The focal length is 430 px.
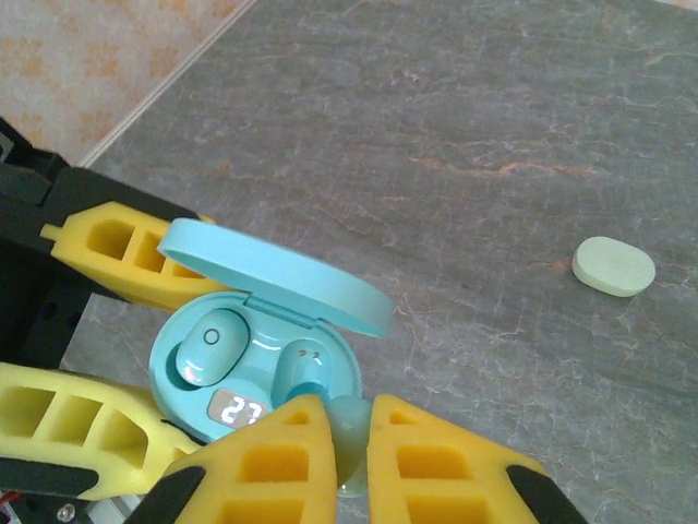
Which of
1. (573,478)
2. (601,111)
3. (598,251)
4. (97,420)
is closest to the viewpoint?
(97,420)

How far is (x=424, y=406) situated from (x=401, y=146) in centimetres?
26.9

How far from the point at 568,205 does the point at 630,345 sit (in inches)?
5.31

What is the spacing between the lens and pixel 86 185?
116 mm

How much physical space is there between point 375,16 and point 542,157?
0.984 ft

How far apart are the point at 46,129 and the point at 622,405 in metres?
0.73

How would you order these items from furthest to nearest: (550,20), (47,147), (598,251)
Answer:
(47,147)
(550,20)
(598,251)

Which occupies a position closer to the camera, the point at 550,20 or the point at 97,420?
the point at 97,420

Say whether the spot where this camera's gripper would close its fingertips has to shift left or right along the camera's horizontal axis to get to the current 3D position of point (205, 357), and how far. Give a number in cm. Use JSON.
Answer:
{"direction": "left", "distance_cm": 3.9}

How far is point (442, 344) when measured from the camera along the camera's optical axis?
0.37 metres

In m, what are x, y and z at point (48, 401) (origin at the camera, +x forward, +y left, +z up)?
(0.106, 0.077, -0.036)

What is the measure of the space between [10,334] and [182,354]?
0.06 m

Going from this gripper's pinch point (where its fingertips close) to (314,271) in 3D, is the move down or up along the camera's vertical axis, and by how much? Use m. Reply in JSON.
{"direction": "up", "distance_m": 0.033}

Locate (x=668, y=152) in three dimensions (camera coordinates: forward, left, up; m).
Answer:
(0.402, -0.300, 0.101)

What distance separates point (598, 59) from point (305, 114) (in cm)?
33.1

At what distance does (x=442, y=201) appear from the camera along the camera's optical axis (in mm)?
428

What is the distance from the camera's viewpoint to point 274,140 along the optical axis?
1.657 feet

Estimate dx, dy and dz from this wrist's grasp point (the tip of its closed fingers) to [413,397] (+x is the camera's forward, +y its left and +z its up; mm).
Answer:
(265, -51, -82)

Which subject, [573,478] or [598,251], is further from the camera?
[598,251]

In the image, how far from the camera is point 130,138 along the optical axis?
0.56 meters

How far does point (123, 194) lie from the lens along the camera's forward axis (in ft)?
0.39

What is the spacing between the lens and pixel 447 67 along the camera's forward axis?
497mm

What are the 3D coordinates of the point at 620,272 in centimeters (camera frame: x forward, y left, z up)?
(34.2, -21.6, -1.1)

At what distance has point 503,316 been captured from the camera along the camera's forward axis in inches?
14.60

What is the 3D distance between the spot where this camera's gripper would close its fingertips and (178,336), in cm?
5.6

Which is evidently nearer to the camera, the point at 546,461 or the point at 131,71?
the point at 546,461

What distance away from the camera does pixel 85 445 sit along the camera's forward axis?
0.334 feet
